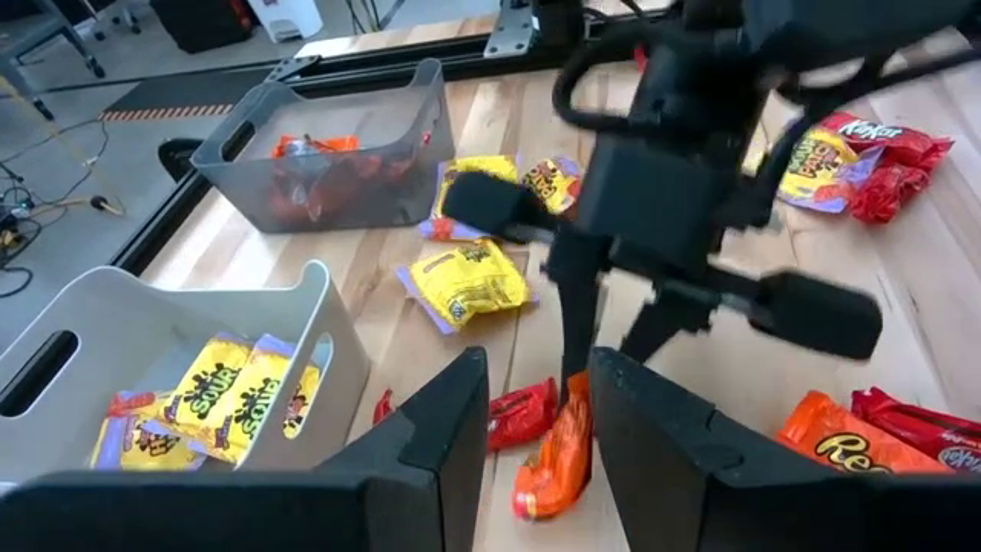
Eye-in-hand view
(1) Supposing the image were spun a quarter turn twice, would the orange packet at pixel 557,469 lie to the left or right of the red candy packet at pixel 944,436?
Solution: right
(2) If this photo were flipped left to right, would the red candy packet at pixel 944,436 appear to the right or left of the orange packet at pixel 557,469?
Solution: left
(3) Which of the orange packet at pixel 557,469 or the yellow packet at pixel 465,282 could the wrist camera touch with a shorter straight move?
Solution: the orange packet
